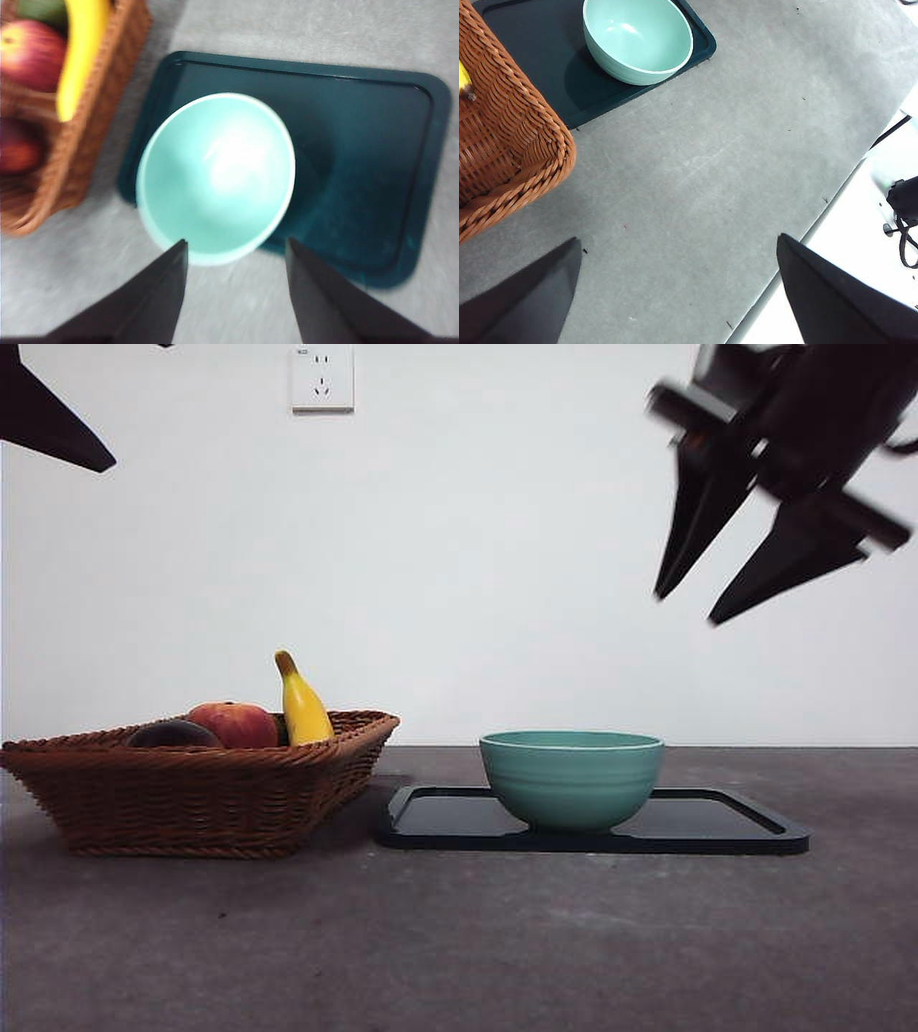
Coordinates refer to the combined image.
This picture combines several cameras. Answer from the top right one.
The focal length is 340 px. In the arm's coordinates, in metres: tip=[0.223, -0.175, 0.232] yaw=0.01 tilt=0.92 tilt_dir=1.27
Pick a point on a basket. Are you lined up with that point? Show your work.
Basket: pixel (501, 154)
Where the gripper would land if lowered vertically: (593, 308)
Gap right in the picture ≈ -0.096 m
Gap up in the picture ≈ 0.120 m
Picture right, in the arm's axes = (cos(yaw), sin(yaw)) = (cos(0.01), sin(0.01)) = (1.000, 0.010)
Picture up, in the arm's axes = (-sin(yaw), cos(yaw)) = (-0.010, 1.000)
Move = gap right × picture right + gap up × picture up = -0.096 × (1.000, 0.010) + 0.120 × (-0.010, 1.000) = (-0.097, 0.119) m
New position = tip + move = (0.223, -0.175) + (-0.097, 0.119) = (0.126, -0.056) m
Length of the move = √((-0.097)² + 0.119²) = 0.154 m
Lined up (within 0.02 m)? 0.154 ≥ 0.02, so no
